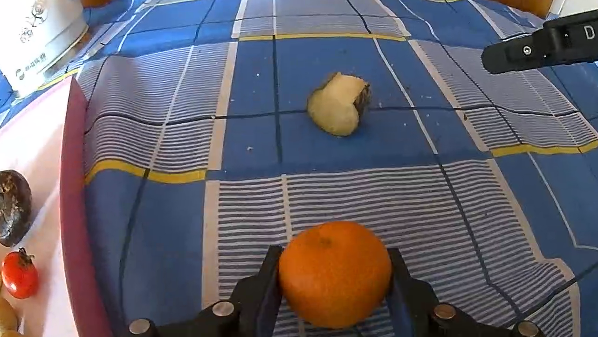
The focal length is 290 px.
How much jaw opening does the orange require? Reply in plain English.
Side to side, the width of the orange is about 1.5 inches.

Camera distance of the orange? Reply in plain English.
The image puts the orange at a depth of 3.4 inches.

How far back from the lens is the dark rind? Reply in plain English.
The dark rind has a depth from the camera of 6.3 inches.

